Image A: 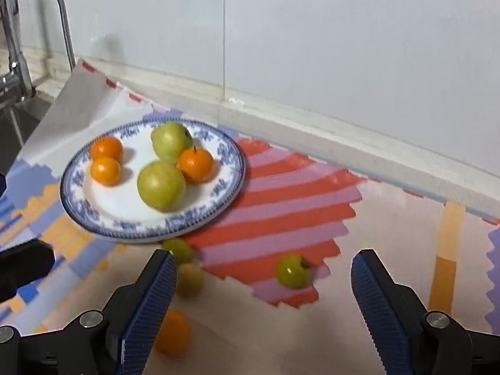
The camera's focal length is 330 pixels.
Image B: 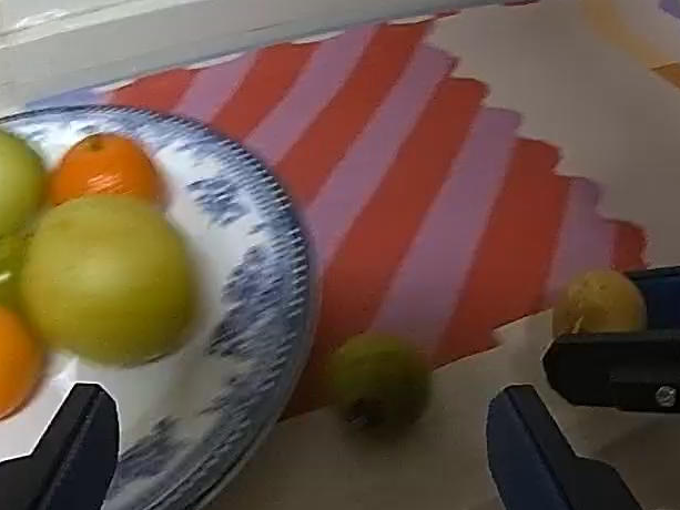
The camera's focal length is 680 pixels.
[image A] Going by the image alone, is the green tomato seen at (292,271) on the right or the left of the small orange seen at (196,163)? Right.
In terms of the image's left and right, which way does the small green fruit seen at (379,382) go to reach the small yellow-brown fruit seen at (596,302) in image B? Right.
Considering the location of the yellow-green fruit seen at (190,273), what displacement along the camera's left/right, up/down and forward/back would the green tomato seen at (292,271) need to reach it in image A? 82 millimeters left, 1 millimeter down, 7 millimeters back.
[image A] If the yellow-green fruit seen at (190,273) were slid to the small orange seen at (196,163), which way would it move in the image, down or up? Up.
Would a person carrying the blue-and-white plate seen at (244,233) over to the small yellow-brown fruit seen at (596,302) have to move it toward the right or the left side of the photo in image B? Right.
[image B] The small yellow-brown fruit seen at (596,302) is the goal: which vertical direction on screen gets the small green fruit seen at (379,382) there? Up.
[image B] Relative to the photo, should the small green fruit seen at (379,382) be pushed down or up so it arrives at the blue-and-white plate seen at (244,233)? Up.
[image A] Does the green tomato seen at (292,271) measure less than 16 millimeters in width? No.
